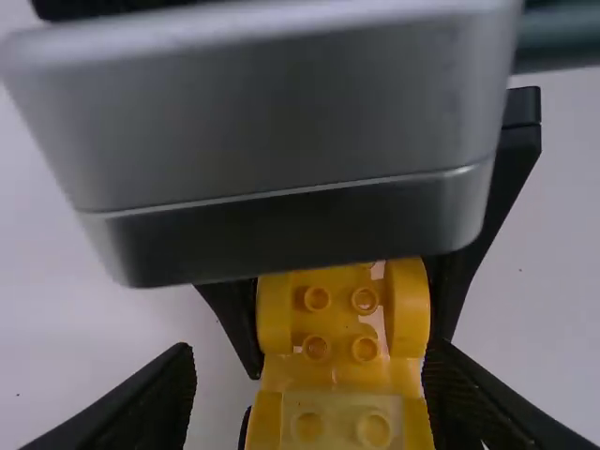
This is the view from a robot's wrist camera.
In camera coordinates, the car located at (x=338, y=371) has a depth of eleven centimetres.
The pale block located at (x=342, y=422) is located two centimetres from the end effector's fingertips.
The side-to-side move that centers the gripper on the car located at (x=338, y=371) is one centimetre right.
